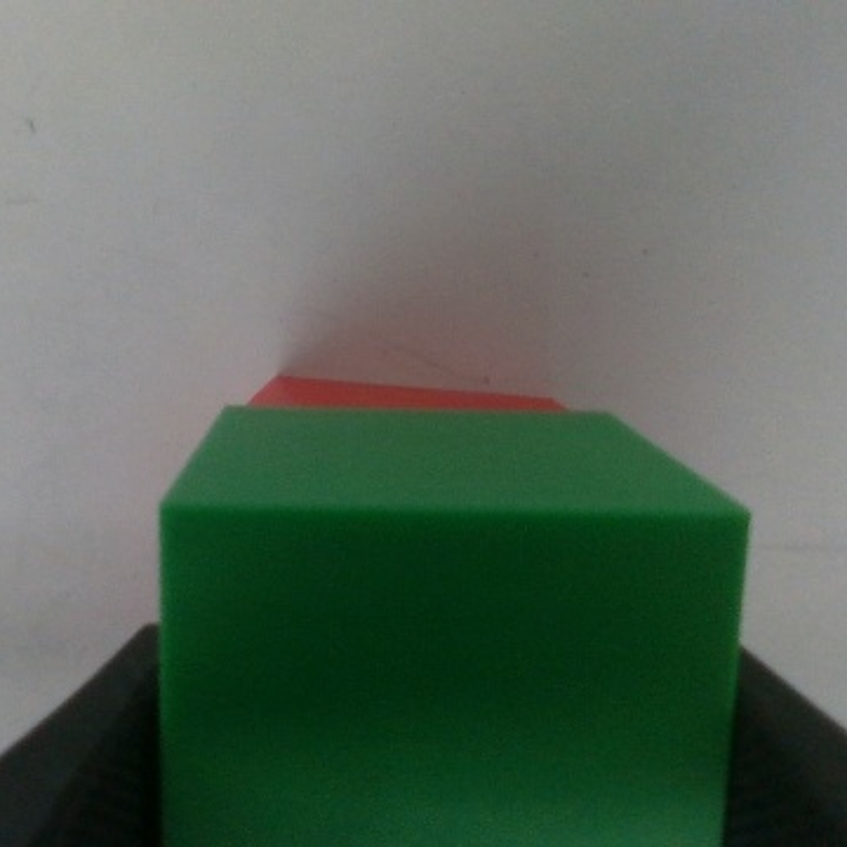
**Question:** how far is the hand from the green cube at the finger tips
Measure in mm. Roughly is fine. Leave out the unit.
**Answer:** 28

